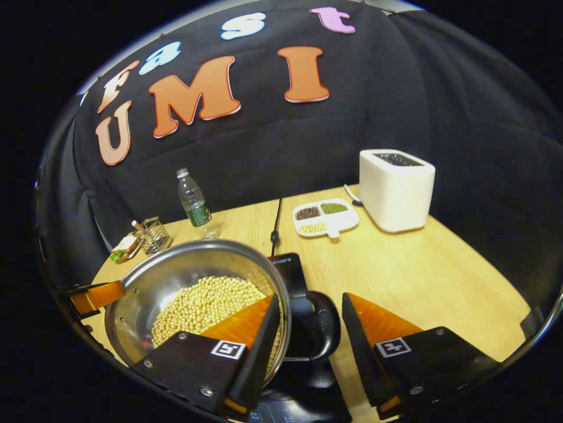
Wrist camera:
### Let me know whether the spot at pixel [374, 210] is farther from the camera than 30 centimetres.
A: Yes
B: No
A: Yes

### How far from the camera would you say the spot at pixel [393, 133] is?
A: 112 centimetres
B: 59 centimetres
B: 59 centimetres

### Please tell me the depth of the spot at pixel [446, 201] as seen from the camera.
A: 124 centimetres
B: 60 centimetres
B: 60 centimetres

